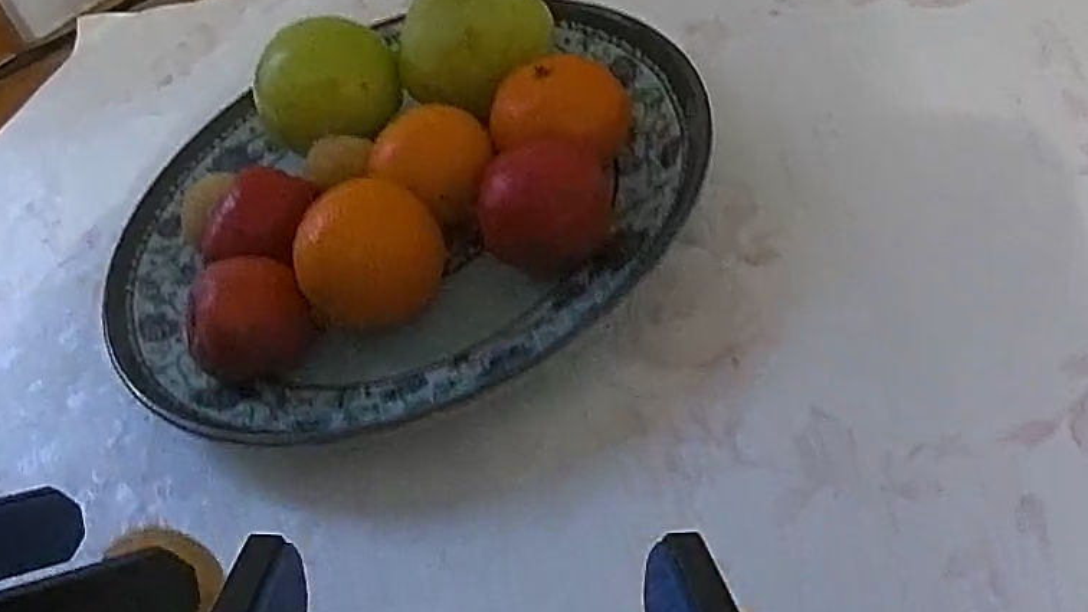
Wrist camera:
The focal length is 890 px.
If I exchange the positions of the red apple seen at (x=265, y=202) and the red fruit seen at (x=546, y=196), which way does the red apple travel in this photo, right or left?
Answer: right
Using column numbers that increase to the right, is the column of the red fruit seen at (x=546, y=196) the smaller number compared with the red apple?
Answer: no
